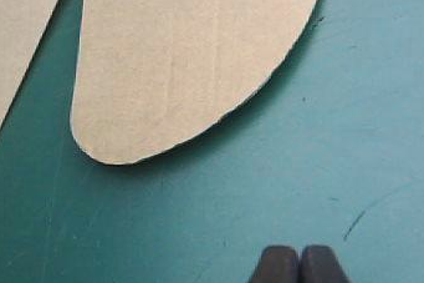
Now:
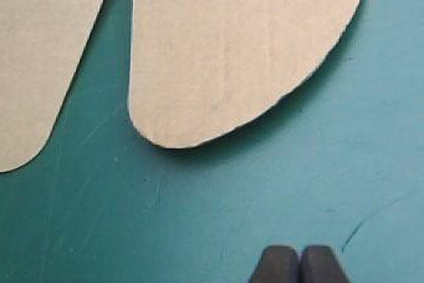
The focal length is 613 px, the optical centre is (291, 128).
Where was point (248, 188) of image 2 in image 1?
[250, 177]
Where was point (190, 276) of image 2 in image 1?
[193, 263]
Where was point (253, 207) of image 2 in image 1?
[255, 195]
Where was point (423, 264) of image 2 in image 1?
out of view
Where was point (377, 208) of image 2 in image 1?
[379, 196]
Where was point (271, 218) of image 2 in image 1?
[274, 206]
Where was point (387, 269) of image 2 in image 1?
[389, 257]
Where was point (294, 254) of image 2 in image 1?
on the gripper
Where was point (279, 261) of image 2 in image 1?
on the gripper
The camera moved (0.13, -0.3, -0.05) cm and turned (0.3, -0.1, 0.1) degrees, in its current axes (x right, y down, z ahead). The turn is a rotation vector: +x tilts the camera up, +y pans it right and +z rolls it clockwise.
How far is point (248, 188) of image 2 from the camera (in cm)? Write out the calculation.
Same point in image 1: (250, 177)
Lens distortion: small
Without the rotation = (250, 177) rotated by (-0.3, 0.1, -0.1) degrees = (251, 180)
Disparity in y = 180 − 188 = -8 px, too small to triangulate
Depth by eye ≈ 21.7 cm
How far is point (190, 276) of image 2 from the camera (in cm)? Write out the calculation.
Same point in image 1: (193, 263)
Lens distortion: small
Without the rotation = (193, 263) rotated by (-0.3, 0.1, -0.1) degrees = (194, 267)
Disparity in y = 267 − 276 = -9 px, too small to triangulate
Depth by eye ≈ 20.8 cm
